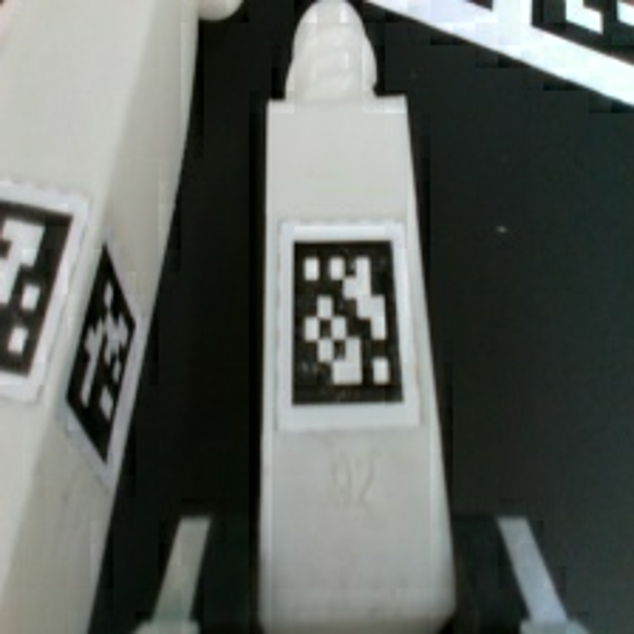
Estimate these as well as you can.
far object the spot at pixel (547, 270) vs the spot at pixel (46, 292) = spot at pixel (547, 270)
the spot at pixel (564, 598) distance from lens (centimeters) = 9.7
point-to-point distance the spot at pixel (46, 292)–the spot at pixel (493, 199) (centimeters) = 11.2
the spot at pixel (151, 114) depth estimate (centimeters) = 10.6
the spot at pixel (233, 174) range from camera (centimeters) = 12.8
